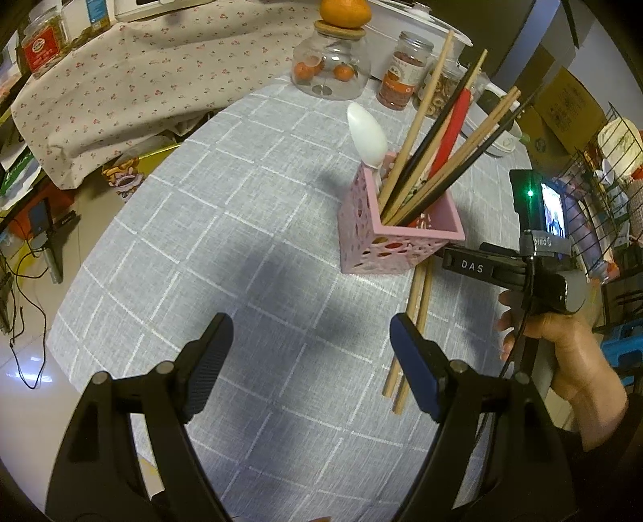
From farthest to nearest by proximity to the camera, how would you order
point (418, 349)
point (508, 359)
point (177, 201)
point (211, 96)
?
point (211, 96)
point (177, 201)
point (508, 359)
point (418, 349)

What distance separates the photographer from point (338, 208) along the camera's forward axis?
10.50 inches

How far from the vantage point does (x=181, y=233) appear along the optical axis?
9.08 inches

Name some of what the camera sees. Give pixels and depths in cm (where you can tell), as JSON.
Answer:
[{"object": "flowered cloth", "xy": [133, 84], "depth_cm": 31.2}, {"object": "shiny floor", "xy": [28, 361]}, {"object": "pink holder", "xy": [396, 237], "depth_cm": 15.8}]

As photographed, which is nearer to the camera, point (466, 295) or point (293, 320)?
point (293, 320)

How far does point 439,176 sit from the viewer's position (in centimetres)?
17.0

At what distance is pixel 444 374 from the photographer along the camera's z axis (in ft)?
0.226

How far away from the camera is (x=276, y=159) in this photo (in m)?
0.283

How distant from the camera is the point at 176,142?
0.524 metres

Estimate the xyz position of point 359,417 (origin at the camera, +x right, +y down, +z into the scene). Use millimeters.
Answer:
(45, 151, 188)

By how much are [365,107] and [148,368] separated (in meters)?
0.465

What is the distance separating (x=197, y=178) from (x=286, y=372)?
0.753 feet

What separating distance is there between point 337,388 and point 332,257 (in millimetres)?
126

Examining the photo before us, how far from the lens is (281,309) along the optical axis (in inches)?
8.60

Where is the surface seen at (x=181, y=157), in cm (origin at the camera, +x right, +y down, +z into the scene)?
(-16.5, -12.3, 26.8)

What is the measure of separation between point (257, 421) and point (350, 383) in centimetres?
9.0

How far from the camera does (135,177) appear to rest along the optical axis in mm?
439

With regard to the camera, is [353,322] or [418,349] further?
[353,322]
